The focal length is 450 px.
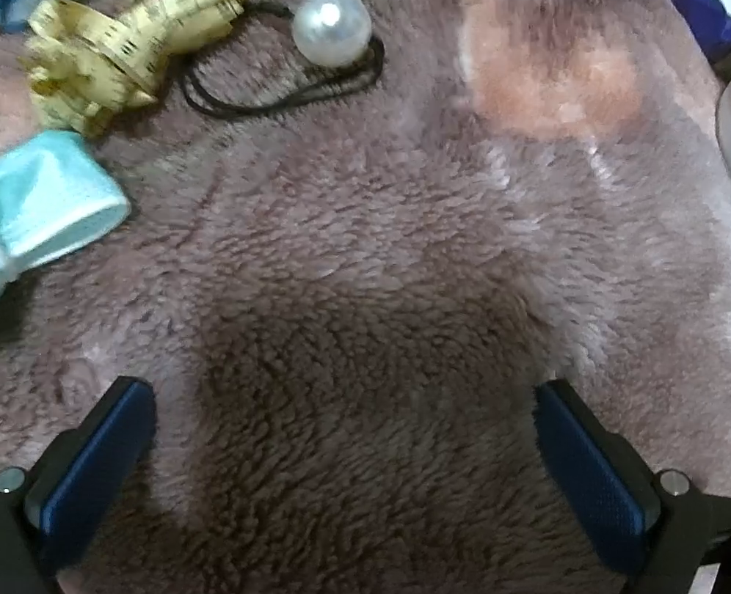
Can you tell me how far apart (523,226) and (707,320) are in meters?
0.060

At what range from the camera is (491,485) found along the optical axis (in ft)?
0.287

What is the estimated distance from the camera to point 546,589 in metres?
0.082

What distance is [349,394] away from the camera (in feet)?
0.300

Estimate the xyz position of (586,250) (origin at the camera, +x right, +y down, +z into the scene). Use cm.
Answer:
(5.3, -1.0, 9.9)

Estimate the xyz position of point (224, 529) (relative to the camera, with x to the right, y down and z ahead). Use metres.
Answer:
(-0.029, 0.050, 0.084)

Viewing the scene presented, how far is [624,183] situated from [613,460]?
0.239 ft

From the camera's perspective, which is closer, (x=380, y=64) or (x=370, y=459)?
(x=370, y=459)

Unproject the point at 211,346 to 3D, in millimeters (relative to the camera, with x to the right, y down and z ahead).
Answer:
(-33, 11, 94)

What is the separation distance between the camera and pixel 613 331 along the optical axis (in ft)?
0.311

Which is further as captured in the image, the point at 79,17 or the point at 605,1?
the point at 605,1

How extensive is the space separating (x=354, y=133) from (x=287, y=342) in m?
0.054

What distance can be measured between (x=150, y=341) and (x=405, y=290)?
58mm

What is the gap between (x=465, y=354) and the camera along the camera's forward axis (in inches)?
3.69

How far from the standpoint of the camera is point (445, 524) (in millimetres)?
86

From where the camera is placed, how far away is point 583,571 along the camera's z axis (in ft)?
0.270

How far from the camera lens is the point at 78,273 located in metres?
0.096

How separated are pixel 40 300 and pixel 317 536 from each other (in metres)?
0.088

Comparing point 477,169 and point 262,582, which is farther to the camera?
point 477,169

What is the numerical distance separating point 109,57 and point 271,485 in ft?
0.363

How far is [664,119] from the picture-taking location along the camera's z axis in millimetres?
110
